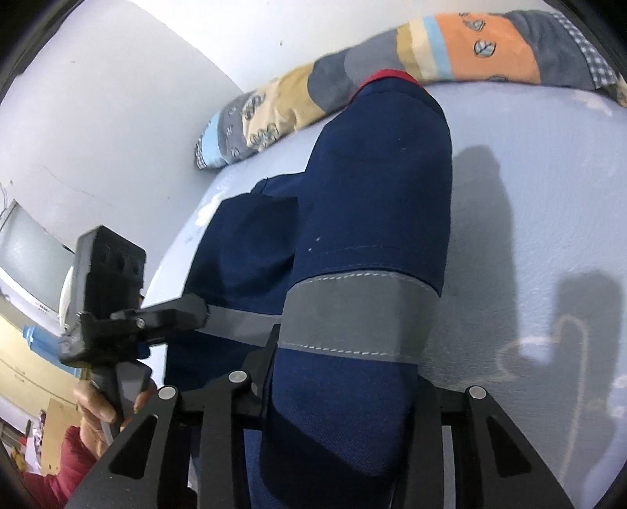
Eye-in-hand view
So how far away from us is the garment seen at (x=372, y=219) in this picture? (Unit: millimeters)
It's 105 mm away.
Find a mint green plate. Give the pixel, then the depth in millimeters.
This photo doesn't show any mint green plate.
